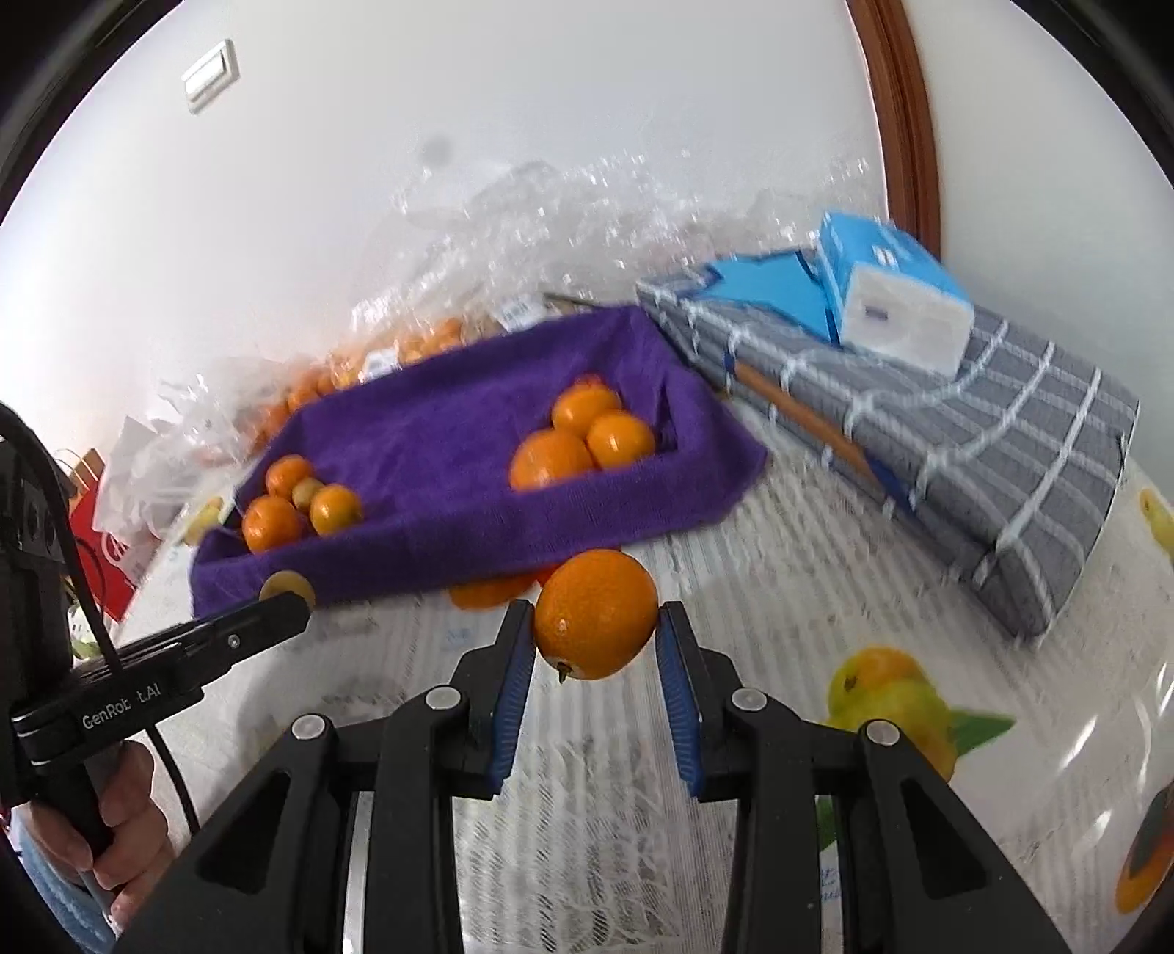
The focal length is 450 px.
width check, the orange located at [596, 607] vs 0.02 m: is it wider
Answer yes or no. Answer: Yes.
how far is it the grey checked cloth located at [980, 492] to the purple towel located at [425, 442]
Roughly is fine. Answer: 0.33 m.
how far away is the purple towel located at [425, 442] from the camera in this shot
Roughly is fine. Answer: 0.31 m.
